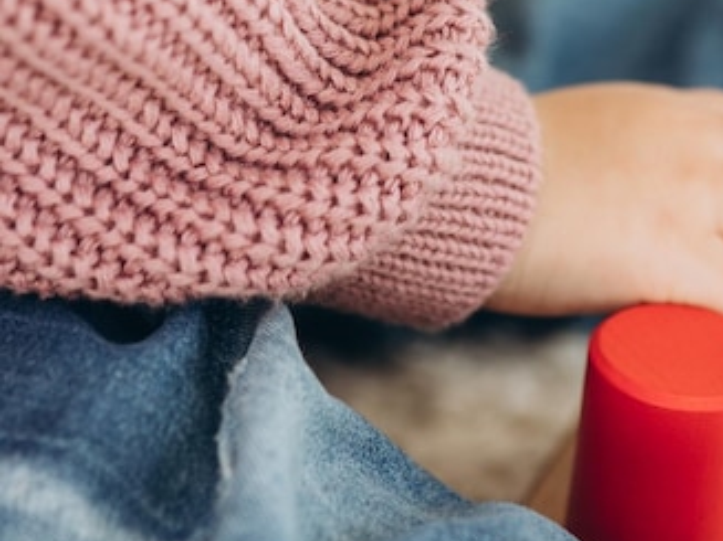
**Question:** Checking: how far is the ribbed cuff from my camera right now?
**Answer:** 52.3 centimetres

**Question:** What depth does the camera see the red wooden cylinder located at (671,444) at?
**Answer:** 49.8 centimetres

**Question:** Tell me how far it is between point (200,115) and the ribbed cuff located at (458,224).
**Answer:** 6.8 centimetres

**Question:** Give me the range from the camera to point (379,522).
**Answer:** 47.2 centimetres

**Question:** what is distance of point (266,56) to the camera
**Answer:** 48.6 centimetres

